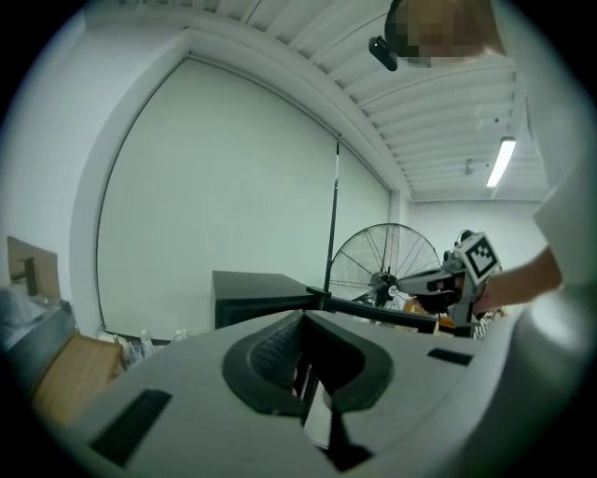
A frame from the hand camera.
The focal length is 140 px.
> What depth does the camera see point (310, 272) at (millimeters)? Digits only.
1253
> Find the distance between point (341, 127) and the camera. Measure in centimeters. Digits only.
137.4
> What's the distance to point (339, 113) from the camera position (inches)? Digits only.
46.8
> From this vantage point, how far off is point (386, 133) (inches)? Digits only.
61.8
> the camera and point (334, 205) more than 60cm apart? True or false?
True
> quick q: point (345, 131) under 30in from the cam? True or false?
False
